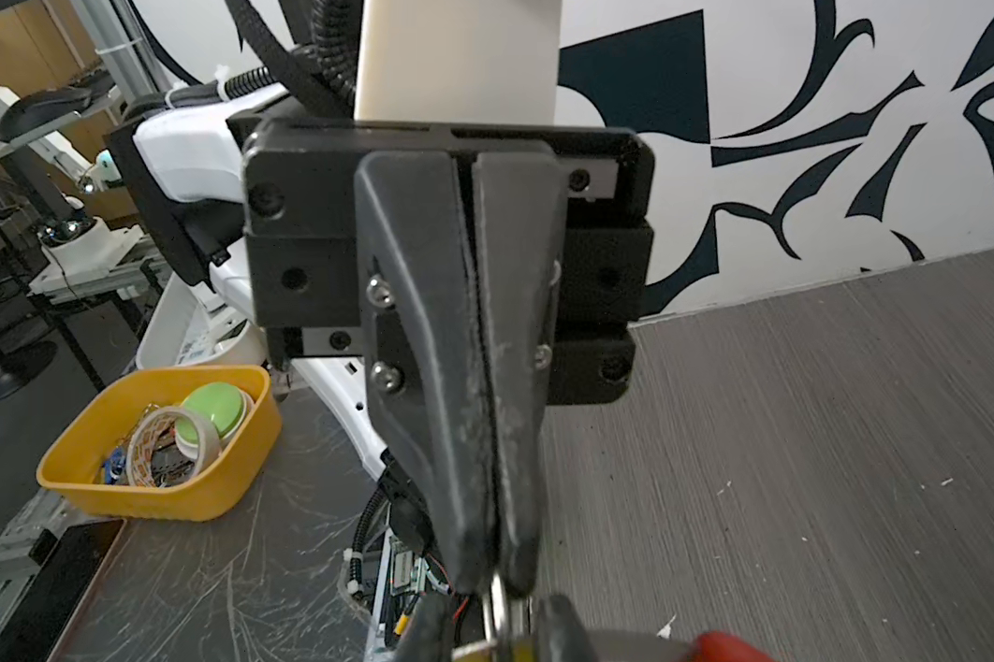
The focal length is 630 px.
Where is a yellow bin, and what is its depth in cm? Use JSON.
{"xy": [203, 498], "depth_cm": 61.8}
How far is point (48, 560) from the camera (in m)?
0.645
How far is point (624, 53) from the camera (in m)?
0.635
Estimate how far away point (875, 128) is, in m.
0.675
